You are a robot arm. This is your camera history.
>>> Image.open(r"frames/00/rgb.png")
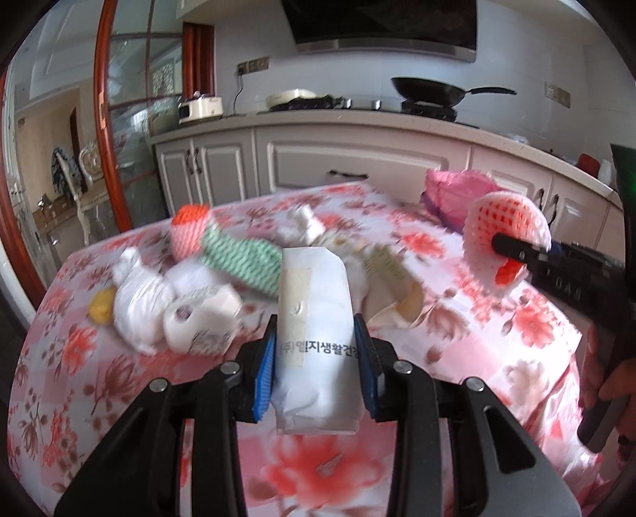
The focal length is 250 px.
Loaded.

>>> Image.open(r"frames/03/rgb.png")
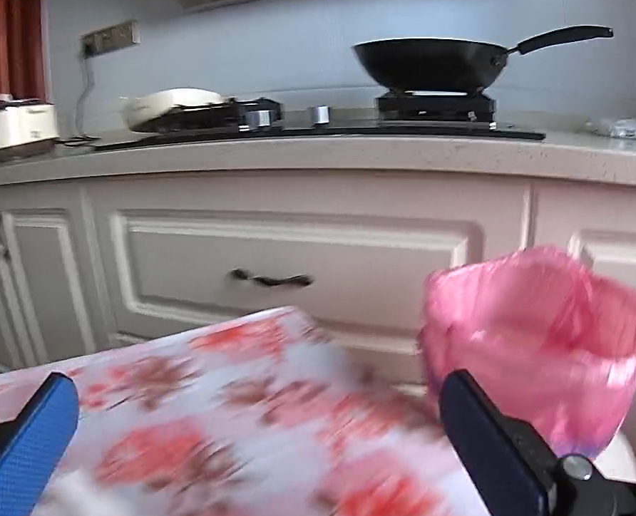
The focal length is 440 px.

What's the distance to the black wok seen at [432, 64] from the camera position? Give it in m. 0.675
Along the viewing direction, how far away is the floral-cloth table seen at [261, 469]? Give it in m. 0.288
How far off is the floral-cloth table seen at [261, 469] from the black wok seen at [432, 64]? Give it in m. 0.656
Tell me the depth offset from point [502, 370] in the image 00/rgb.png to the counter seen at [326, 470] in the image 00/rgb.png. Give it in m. -0.049
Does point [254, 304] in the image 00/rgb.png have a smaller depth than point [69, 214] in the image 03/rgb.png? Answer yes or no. yes
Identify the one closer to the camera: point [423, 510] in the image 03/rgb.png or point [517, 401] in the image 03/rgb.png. point [423, 510] in the image 03/rgb.png
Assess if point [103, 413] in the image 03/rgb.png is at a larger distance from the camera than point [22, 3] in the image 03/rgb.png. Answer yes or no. no
